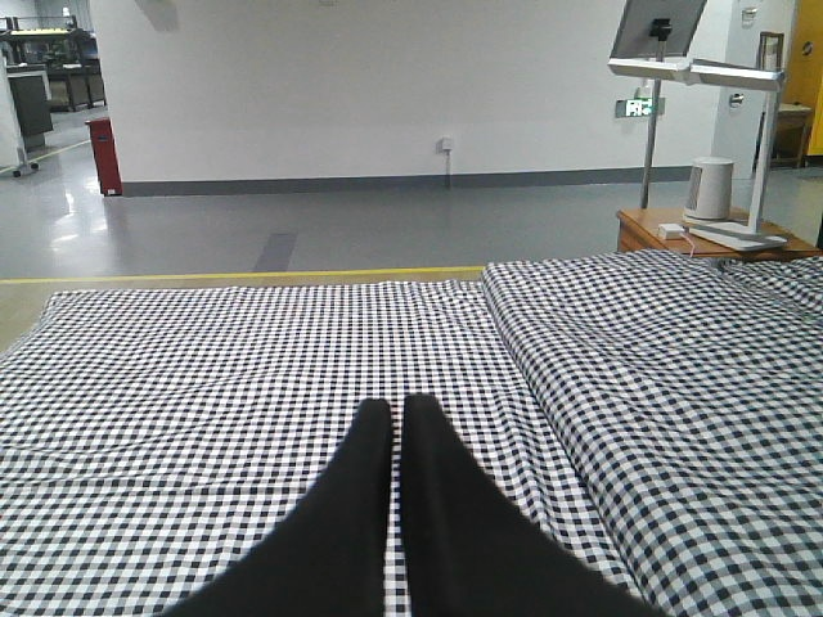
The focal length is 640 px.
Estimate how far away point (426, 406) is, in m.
0.129
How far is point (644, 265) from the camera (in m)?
1.344
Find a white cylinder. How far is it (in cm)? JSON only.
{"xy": [710, 185], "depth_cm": 188.5}
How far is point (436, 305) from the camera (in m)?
1.394
